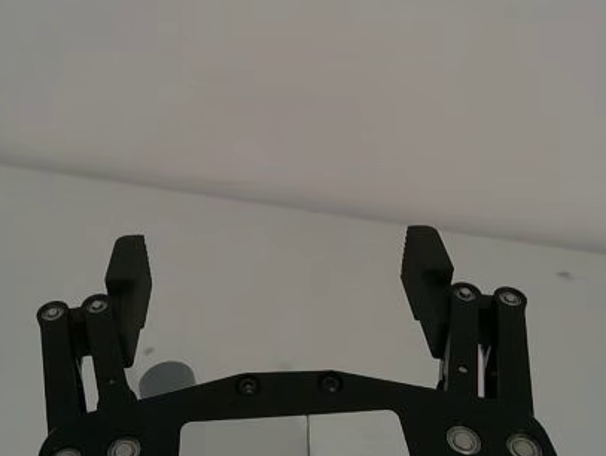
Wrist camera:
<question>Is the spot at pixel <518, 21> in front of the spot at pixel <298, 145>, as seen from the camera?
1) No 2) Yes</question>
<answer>2)</answer>
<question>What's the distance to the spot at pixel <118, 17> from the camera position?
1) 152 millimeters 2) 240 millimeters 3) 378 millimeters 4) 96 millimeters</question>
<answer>3)</answer>
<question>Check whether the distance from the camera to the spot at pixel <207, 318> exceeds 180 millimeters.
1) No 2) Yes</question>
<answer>2)</answer>
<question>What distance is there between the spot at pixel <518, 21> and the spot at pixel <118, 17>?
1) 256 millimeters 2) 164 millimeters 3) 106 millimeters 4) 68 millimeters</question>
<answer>1)</answer>
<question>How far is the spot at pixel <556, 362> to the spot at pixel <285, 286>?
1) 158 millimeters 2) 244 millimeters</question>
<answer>1)</answer>
